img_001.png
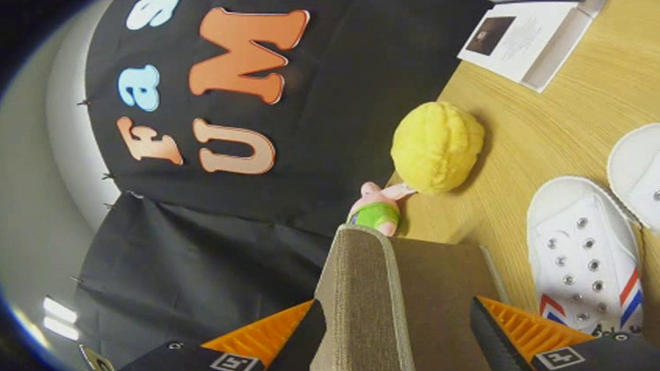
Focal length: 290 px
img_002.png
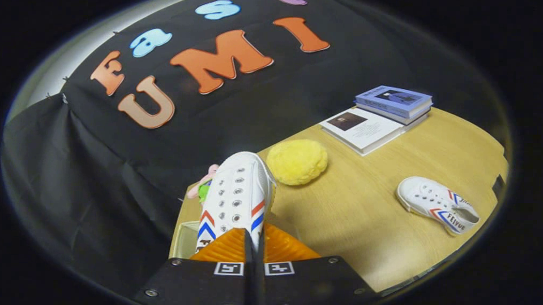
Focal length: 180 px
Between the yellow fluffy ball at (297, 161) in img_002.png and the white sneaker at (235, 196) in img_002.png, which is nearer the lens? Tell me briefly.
The white sneaker, by the look of it.
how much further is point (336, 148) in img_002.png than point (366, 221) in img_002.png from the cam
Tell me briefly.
25.6 centimeters, approximately.
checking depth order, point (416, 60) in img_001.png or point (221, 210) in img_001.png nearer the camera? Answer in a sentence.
It's point (416, 60) in img_001.png.
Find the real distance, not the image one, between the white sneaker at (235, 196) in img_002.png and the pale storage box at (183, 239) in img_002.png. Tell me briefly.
Estimated: 24.2 centimeters.
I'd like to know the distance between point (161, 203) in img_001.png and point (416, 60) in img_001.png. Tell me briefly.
Close to 123.7 centimeters.
